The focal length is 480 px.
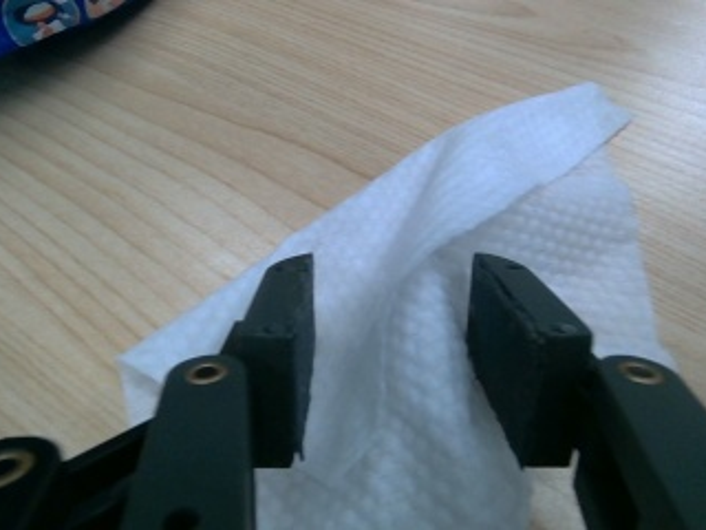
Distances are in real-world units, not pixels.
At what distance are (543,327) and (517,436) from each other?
18mm

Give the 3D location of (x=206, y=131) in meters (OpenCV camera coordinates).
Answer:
(-0.045, -0.041, 0.148)

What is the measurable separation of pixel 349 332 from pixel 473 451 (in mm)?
31

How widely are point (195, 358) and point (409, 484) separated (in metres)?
0.04

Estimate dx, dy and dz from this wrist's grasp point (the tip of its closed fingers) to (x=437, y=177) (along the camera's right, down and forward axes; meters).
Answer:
(0.011, -0.027, 0.003)

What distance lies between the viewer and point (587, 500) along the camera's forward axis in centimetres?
6.5

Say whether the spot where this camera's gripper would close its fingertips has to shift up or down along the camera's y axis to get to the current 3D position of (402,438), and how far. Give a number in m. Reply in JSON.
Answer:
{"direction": "down", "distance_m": 0.024}

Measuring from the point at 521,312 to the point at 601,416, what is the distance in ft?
0.06

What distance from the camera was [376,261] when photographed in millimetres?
102

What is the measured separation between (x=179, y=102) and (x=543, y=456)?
143 millimetres

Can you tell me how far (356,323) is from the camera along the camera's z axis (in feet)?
0.31

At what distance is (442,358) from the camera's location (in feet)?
0.29

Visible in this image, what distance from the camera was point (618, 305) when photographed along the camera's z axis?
4.09 inches

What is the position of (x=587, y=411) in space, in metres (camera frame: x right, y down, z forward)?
(0.033, 0.021, 0.067)

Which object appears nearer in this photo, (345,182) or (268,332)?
(268,332)

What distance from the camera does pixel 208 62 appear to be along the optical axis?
0.16 metres

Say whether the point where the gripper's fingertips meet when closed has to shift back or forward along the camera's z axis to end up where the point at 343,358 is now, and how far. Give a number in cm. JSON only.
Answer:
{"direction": "back", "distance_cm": 2.0}

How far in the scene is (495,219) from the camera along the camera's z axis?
0.11m

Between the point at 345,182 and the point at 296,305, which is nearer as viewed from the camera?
the point at 296,305

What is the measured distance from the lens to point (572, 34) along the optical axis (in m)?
0.17

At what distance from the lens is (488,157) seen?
0.385 feet

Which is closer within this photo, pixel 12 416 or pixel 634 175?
pixel 12 416

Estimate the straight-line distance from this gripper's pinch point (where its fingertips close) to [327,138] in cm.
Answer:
5.8

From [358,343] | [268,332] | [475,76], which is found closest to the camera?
[268,332]

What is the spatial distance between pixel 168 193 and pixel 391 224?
0.07m

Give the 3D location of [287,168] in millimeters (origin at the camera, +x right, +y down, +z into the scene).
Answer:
(-19, -28, 139)

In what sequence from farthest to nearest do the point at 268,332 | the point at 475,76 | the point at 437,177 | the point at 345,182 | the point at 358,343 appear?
the point at 475,76 → the point at 345,182 → the point at 437,177 → the point at 358,343 → the point at 268,332
